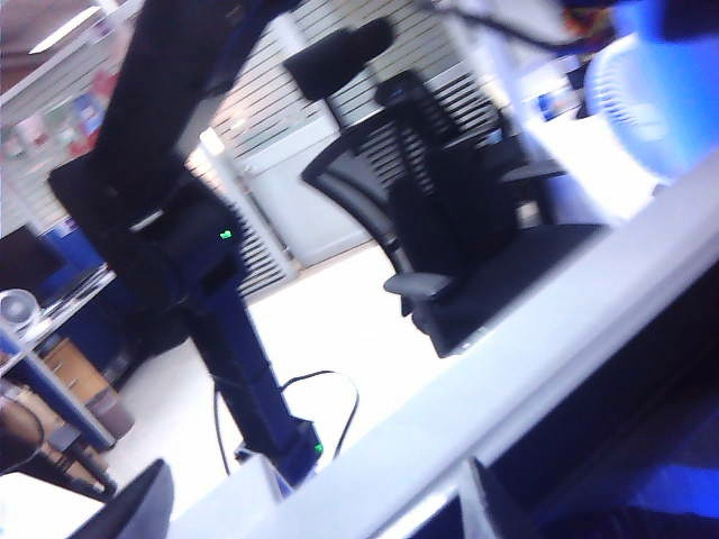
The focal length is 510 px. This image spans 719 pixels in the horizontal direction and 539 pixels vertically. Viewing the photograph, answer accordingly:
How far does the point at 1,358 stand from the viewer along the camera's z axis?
2779 mm

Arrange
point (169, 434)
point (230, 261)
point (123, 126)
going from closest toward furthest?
point (123, 126), point (230, 261), point (169, 434)

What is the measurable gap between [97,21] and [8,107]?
2.772ft

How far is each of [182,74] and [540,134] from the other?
1.197 meters

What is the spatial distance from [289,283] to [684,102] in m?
3.197

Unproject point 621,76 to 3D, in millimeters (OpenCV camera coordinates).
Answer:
(299, -223, 600)

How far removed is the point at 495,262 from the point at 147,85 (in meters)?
1.251

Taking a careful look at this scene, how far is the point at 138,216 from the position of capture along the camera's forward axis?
35.5cm

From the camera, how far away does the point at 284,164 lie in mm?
3012

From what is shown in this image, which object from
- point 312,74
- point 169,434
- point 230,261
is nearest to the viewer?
point 230,261

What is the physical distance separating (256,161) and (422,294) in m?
2.086

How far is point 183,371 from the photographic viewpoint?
345.9 cm

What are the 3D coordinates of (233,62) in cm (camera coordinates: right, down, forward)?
(-6.8, -10.6, 26.4)

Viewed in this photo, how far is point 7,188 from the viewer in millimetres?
3374

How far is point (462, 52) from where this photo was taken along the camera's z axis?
239.4 cm

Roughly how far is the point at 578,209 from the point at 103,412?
2942mm

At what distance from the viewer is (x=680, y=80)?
35.7 centimetres

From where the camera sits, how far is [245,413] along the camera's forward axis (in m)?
0.460

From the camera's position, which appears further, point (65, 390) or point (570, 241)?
point (65, 390)

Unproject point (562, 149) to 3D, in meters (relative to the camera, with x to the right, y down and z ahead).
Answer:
(0.433, -0.260, 1.132)

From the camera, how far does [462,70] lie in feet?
7.939

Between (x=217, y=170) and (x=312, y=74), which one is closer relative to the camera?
(x=312, y=74)
